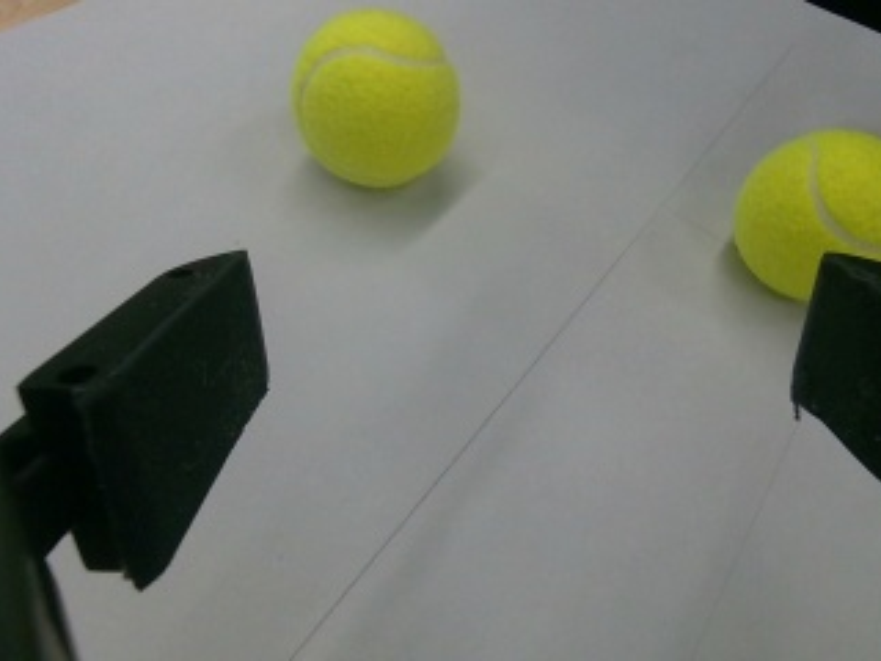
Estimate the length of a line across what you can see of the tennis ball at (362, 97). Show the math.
True size ≈ 6.2 cm
Edges: (293, 97), (458, 97)
Apparent size = 458 - 293 = 165 px
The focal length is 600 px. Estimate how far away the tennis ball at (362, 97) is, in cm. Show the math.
Distance from the camera = focal length × true size / apparent size = 600 × 6.2 / 165 = 22.5 cm
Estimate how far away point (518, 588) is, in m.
0.180
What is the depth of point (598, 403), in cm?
21.8
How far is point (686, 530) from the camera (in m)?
0.197
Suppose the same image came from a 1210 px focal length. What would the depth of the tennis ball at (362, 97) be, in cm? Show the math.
Distance from the camera = focal length × true size / apparent size = 1210 × 6.2 / 165 = 45.5 cm
